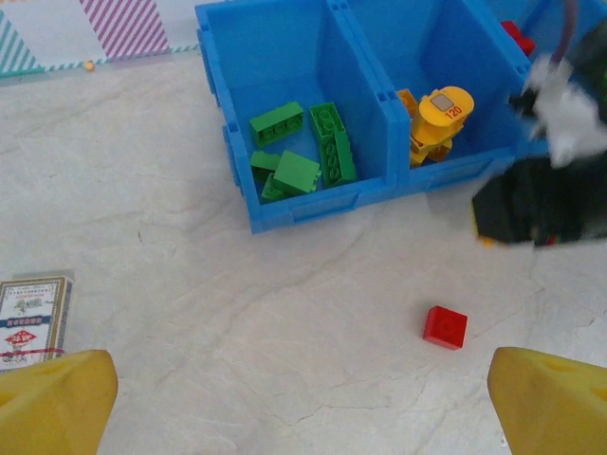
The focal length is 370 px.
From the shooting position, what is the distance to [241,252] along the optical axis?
0.396 metres

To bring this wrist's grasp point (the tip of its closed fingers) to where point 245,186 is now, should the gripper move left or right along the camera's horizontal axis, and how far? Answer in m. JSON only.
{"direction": "left", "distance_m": 0.049}

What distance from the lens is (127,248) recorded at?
39.2 cm

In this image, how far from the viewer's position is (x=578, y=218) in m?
0.250

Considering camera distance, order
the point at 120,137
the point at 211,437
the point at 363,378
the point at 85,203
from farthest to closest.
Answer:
the point at 120,137
the point at 85,203
the point at 363,378
the point at 211,437

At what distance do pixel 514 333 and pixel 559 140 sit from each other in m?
0.204

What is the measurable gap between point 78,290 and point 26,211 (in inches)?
4.63

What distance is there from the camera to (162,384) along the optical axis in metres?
0.338

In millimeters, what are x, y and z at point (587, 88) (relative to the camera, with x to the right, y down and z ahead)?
(153, -74, 195)

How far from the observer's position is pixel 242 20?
1.316 feet

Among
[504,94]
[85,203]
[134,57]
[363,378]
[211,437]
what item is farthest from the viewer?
[134,57]

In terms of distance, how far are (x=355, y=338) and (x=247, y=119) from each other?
0.946ft

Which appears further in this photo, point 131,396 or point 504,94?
point 504,94

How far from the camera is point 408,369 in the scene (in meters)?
0.353

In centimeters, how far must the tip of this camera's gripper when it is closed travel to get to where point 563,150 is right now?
26.2

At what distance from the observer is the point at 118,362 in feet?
1.128

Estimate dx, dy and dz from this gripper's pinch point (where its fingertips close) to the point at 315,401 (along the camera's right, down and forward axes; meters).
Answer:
(0.015, 0.122, 0.245)

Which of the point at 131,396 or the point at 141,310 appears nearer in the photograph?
the point at 131,396

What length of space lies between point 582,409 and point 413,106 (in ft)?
1.459

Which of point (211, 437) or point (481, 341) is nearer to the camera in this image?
point (211, 437)

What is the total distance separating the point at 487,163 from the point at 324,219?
18.1cm

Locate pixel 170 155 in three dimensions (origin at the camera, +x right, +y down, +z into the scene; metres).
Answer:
(-0.153, -0.087, 0.444)

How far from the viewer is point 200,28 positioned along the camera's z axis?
1.266ft

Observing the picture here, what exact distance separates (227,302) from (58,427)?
303 mm

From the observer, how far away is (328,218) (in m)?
0.418

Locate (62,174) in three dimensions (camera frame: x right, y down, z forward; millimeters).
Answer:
(-273, -62, 427)

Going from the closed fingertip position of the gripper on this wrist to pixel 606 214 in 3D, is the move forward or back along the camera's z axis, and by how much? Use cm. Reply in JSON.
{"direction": "forward", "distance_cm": 14.3}
